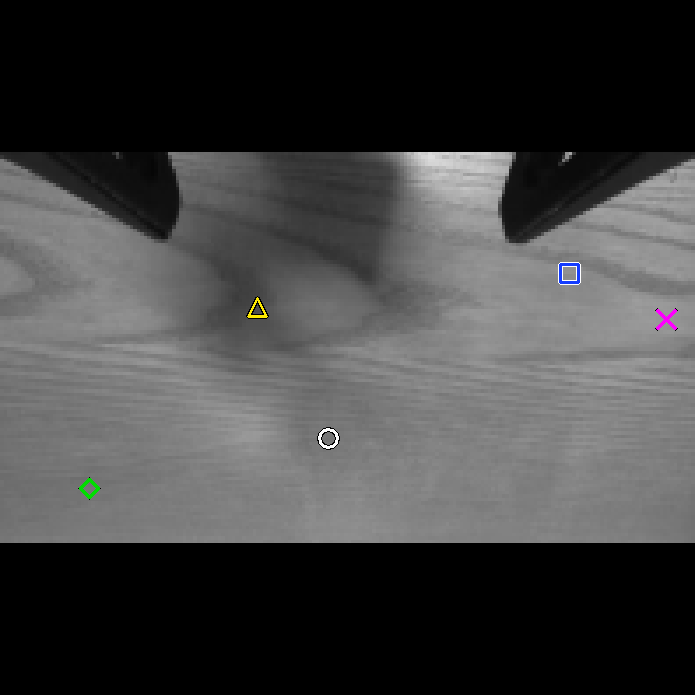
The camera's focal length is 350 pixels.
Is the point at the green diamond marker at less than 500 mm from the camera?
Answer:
yep
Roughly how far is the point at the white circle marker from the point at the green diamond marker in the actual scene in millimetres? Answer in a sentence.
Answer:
The point at the green diamond marker lies at a distance from the point at the white circle marker of about 177 mm.
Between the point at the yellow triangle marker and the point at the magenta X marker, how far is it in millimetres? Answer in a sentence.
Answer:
From the point at the magenta X marker to the point at the yellow triangle marker it is 251 mm.
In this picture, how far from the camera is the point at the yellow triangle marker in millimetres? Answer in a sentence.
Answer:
The distance between the camera and the point at the yellow triangle marker comes out to 206 mm.
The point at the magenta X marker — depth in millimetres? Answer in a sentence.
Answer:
Relative to the camera, the point at the magenta X marker sits at a depth of 217 mm.
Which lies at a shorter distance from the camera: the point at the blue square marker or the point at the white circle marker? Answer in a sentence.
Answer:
For the point at the blue square marker versus the point at the white circle marker, closer to the camera is the point at the blue square marker.
